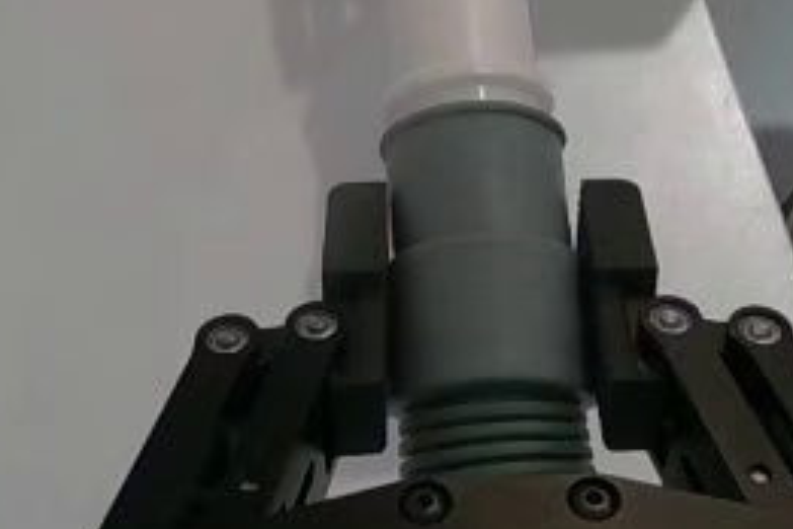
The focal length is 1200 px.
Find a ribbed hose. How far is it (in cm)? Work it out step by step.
Pixel: (527, 433)
Edges: (401, 438), (586, 431)
Apparent size = sqrt((586 - 401)^2 + (438 - 431)^2) = 185 px
True size ≈ 2.4 cm
Depth = focal length * true size / apparent size = 1200 * 2.4 / 185 = 15.6 cm
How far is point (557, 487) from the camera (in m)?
0.123
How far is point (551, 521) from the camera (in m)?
0.119
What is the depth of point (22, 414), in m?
0.258
